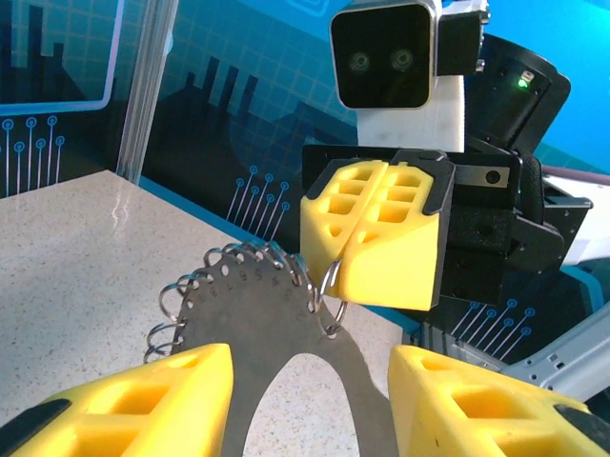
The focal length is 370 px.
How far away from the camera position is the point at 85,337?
446 millimetres

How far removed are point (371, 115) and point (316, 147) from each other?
0.099 feet

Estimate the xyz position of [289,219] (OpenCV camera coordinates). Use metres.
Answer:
(-0.033, -0.018, 0.786)

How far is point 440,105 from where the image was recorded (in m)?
0.162

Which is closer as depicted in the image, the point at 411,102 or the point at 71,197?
the point at 411,102

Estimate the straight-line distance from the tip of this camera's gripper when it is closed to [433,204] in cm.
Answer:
6.7

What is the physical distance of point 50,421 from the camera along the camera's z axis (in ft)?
0.192

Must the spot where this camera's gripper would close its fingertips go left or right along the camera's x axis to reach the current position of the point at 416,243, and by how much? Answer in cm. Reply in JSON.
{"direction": "right", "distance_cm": 3.4}

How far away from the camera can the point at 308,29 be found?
2.120 feet

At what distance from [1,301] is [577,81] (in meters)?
0.853

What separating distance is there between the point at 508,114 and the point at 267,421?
412 millimetres

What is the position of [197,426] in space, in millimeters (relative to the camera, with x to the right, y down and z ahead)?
(-20, 37, 68)

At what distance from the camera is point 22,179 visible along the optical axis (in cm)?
61.5

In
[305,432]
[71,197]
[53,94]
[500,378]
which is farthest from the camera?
[71,197]

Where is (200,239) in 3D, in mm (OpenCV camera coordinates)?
(-201, 22, 714)

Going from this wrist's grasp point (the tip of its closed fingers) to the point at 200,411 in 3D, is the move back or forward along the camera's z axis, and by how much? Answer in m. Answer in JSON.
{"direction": "back", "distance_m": 0.023}

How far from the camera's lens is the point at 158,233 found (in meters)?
0.677

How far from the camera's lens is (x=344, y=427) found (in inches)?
18.83

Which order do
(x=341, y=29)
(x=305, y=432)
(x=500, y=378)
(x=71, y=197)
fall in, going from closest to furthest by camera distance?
(x=500, y=378) < (x=341, y=29) < (x=305, y=432) < (x=71, y=197)

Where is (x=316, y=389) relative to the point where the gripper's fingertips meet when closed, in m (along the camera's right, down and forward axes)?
(0.015, 0.191, 0.421)

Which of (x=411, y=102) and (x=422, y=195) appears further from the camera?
(x=411, y=102)

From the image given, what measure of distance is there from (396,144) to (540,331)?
0.712 m

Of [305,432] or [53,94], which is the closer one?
[305,432]

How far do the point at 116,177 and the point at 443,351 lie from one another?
0.754m

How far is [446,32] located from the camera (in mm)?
145

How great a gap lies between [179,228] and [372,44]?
630 mm

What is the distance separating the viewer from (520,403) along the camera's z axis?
0.063m
